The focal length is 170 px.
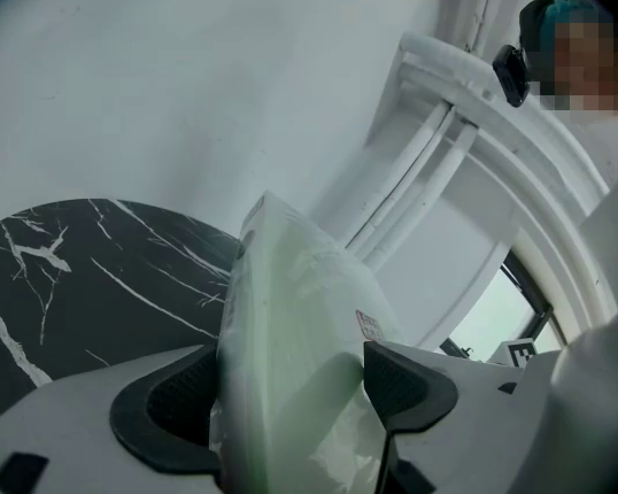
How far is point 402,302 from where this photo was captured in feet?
2.96

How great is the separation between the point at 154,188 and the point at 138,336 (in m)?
0.35

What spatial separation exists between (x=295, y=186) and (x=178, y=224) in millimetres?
531

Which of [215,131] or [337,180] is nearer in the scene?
[215,131]

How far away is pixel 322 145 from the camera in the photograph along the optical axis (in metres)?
0.71

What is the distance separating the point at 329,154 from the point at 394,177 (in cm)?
32.6

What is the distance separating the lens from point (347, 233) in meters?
0.81

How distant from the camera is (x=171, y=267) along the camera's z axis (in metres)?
0.22

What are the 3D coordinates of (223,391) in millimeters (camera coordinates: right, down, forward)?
(-37, 64, 56)

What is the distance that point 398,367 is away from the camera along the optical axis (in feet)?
0.18

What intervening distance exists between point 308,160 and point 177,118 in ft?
1.74

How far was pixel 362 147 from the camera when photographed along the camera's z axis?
1.01m

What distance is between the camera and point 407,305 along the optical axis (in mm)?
897

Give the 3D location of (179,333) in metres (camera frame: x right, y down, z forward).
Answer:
(-0.145, 0.097, 0.149)

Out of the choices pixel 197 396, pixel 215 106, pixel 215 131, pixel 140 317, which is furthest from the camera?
pixel 215 131

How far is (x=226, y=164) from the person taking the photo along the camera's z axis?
0.43 m

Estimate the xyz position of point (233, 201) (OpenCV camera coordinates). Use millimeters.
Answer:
(-244, -153, 532)

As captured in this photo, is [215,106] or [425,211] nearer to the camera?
[215,106]

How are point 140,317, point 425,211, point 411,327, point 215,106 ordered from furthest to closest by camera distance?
point 411,327 > point 425,211 > point 215,106 > point 140,317

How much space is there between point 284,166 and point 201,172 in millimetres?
315

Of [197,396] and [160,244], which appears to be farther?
[160,244]

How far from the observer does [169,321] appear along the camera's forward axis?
151 mm

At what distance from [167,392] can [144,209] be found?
1.368ft
